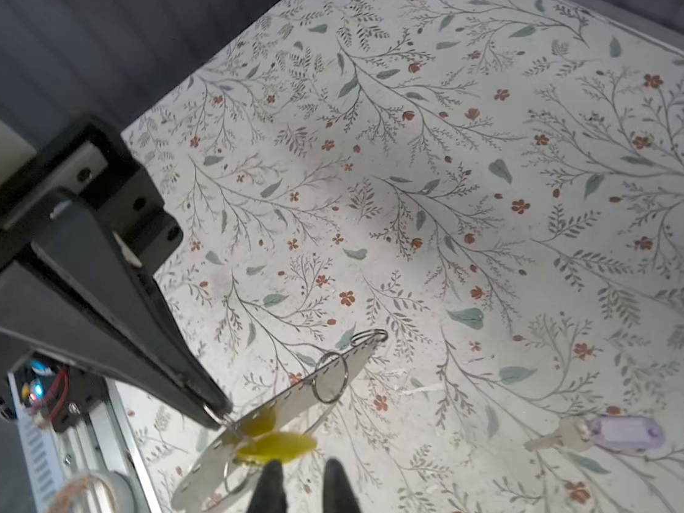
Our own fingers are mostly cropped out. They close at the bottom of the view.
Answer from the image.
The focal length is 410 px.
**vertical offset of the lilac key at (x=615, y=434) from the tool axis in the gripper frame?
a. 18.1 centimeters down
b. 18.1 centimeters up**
a. 18.1 centimeters down

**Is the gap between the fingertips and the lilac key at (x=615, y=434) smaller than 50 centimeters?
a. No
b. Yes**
b. Yes

